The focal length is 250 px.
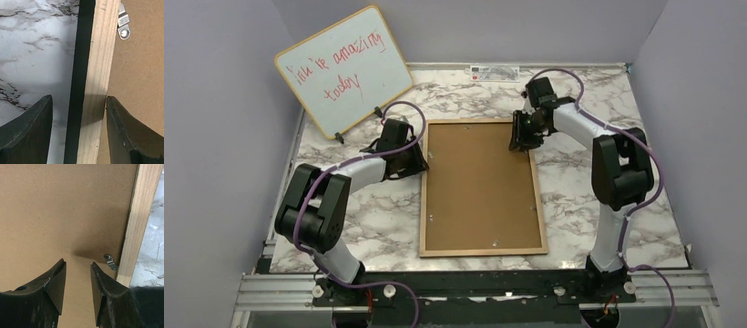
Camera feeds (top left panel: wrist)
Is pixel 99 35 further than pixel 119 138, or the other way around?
pixel 99 35

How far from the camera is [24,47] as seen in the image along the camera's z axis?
136mm

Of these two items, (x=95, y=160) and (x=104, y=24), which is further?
(x=95, y=160)

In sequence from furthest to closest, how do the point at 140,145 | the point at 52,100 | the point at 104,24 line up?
the point at 52,100, the point at 104,24, the point at 140,145

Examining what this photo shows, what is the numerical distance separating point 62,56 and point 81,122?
41mm

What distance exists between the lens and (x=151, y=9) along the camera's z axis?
0.150 m

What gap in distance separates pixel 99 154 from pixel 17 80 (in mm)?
87

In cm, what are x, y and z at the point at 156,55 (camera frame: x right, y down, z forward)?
(5.1, -1.8, 16.6)

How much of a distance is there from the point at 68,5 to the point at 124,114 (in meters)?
0.069

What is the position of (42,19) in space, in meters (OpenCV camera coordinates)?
(-0.021, -0.034, 0.134)

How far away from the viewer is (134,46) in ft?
0.513

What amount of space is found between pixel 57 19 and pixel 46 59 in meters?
0.024

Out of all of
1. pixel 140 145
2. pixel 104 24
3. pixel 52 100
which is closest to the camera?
pixel 140 145

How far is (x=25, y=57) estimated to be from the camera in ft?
0.453

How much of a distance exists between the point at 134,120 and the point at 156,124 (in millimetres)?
98

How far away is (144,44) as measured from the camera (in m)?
0.158

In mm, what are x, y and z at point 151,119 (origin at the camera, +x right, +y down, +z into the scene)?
(54, 28, 188)

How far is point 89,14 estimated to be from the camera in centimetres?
13.0

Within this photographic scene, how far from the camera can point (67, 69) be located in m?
0.151

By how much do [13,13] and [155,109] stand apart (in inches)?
4.80

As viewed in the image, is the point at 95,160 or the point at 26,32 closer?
the point at 26,32

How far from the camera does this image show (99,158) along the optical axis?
18.7cm

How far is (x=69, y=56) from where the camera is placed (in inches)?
5.85
